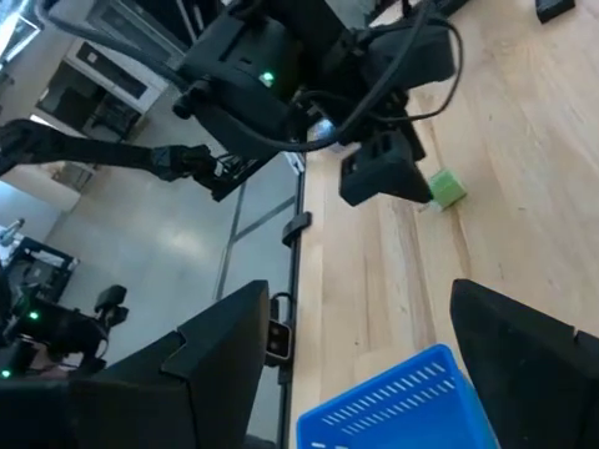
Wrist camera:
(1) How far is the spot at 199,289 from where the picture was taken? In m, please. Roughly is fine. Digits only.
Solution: 2.7
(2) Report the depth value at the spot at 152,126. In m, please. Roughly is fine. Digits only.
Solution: 4.9
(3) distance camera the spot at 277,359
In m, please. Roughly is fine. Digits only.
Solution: 0.5
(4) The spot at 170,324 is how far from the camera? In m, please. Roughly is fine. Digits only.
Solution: 2.7
